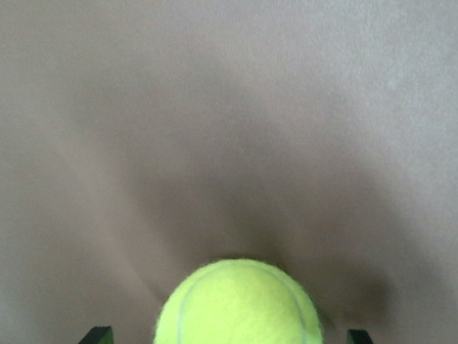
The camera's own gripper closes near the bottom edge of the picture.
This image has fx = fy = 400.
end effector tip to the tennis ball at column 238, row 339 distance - 2.7cm
